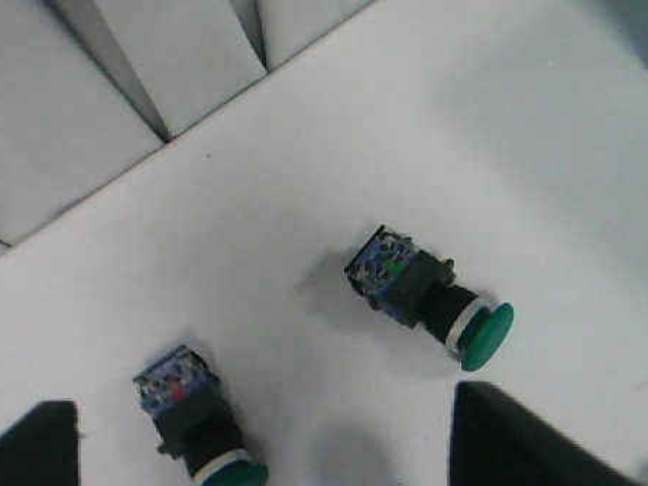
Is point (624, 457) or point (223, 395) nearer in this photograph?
point (624, 457)

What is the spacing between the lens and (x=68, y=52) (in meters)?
0.32

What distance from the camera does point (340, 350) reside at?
0.37m

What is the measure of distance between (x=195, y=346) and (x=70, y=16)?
17.9 centimetres

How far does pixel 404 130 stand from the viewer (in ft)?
1.35

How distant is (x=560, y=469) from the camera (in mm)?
89

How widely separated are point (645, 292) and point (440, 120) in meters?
0.14

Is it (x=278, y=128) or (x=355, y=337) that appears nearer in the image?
(x=355, y=337)

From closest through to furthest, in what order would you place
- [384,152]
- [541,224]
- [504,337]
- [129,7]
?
[129,7], [504,337], [541,224], [384,152]

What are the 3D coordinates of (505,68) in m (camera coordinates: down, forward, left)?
(-0.100, 0.415, -0.104)

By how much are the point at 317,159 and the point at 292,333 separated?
0.10 m

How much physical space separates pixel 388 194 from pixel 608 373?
142 mm

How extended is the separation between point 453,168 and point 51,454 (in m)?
0.33

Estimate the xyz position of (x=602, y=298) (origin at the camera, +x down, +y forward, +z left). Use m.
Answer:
(0.027, 0.358, -0.136)

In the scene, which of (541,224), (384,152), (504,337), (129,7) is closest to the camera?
(129,7)

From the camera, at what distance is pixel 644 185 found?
377 mm

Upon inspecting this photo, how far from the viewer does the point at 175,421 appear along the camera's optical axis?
0.34m

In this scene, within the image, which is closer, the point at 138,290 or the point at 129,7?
the point at 129,7

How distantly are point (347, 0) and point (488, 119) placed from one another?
11.2cm

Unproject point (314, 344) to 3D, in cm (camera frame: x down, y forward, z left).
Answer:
(5.3, 37.3, 0.5)

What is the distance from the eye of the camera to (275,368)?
1.219ft

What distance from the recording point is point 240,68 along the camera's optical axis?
0.41m

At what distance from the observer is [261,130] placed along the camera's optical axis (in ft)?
1.40
